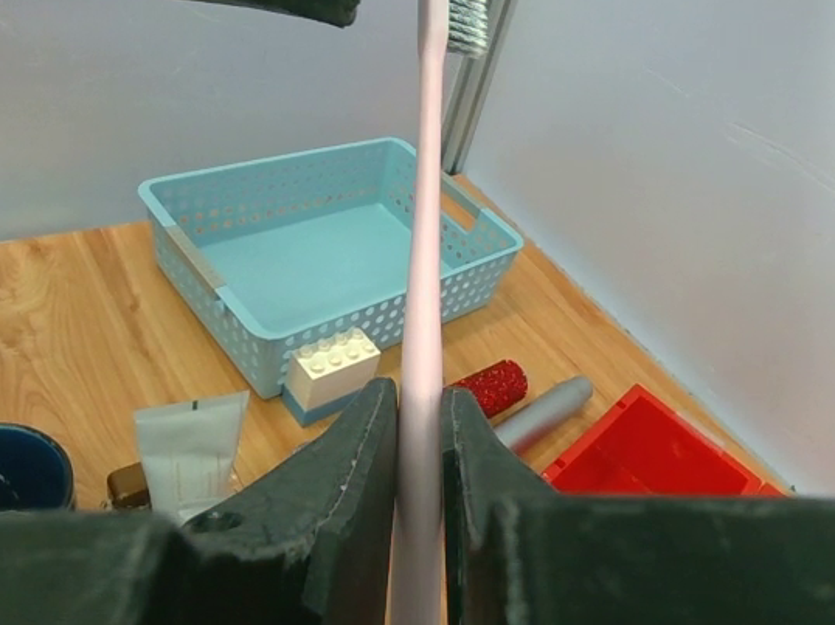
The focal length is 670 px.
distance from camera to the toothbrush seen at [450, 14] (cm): 16.3
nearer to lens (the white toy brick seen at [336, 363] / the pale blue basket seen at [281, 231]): white toy brick
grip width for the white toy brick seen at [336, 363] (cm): 4.6
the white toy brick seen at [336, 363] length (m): 0.074
